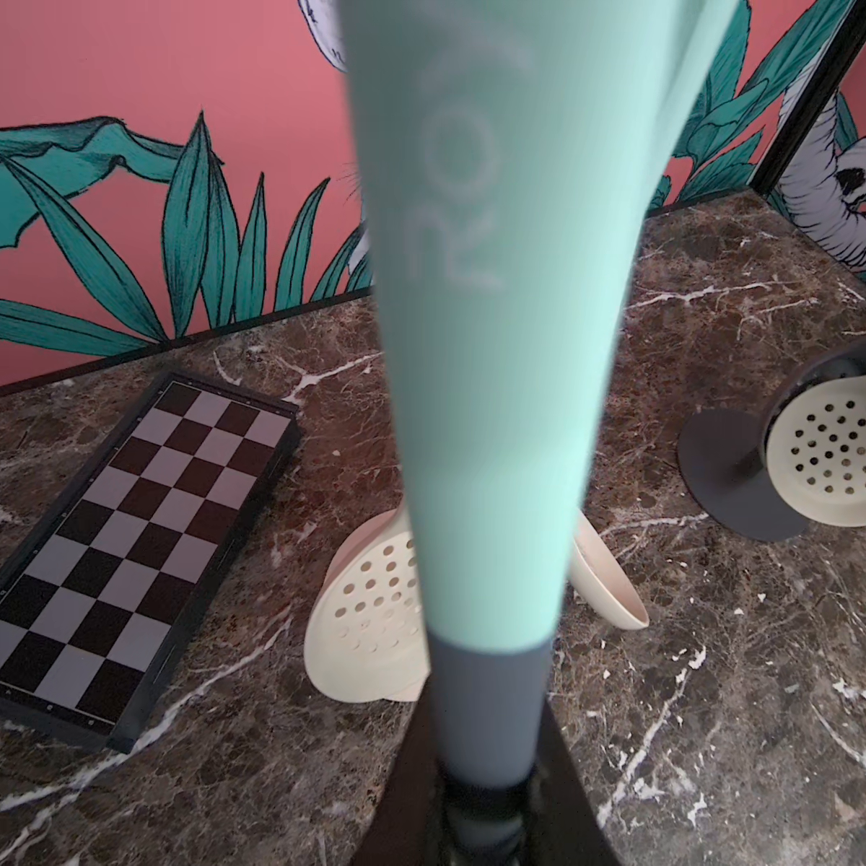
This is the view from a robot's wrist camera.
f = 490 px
The chessboard has a width of 13.1 cm.
The distance between the lens and the chessboard is 30.7 cm.
